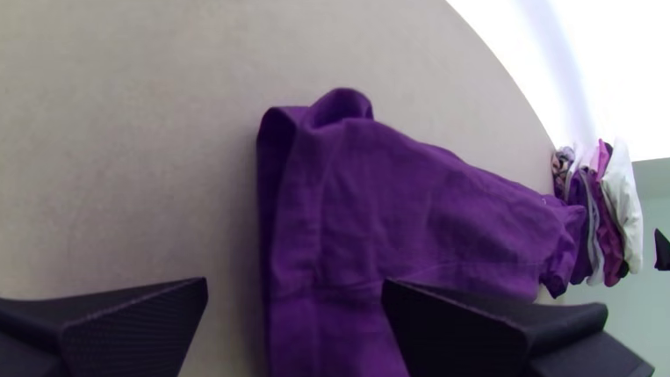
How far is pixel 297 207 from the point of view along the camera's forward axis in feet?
0.387

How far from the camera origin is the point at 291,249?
0.392 ft

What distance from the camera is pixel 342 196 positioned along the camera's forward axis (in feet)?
0.410

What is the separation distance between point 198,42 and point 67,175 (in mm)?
87

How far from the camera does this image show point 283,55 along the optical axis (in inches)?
6.07

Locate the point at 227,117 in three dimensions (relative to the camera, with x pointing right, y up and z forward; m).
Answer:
(-0.048, 0.033, 0.131)

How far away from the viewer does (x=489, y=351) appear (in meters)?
0.054

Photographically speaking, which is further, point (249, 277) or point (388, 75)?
point (388, 75)

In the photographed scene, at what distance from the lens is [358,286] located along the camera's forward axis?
5.05 inches

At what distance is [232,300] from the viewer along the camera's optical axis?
0.398 feet

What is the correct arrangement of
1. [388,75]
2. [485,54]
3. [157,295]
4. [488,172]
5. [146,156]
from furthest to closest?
1. [485,54]
2. [488,172]
3. [388,75]
4. [146,156]
5. [157,295]

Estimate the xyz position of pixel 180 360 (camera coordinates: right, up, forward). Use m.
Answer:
(-0.047, -0.054, 0.075)

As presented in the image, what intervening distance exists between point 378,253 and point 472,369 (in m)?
0.080

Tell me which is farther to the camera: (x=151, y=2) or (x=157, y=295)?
(x=151, y=2)

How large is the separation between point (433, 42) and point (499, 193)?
0.511 ft

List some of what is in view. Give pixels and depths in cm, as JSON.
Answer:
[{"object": "purple-looking shirt", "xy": [420, 221], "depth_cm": 15.5}]

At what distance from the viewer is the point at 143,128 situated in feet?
0.348

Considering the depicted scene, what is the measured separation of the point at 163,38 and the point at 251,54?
0.046 m
